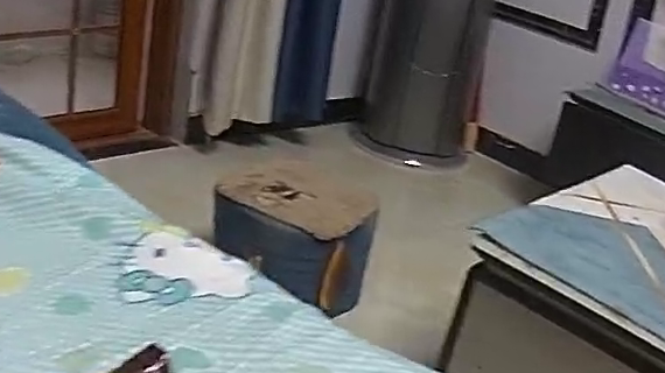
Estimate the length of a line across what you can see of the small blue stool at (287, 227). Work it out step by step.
True size ≈ 32.9 cm
Opposite edges: (214, 195), (366, 261)
Size in pixels = √((366 − 214)² + (261 − 195)²) = 166 px
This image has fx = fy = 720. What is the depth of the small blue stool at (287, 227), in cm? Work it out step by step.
Distance from the camera = focal length × true size ÷ size in pixels = 720 × 32.9 ÷ 166 = 142.7 cm
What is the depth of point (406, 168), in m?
2.349
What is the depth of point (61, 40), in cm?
199.3
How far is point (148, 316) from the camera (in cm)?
40.0
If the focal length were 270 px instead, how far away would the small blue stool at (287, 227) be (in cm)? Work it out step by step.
Distance from the camera = focal length × true size ÷ size in pixels = 270 × 32.9 ÷ 166 = 53.5 cm
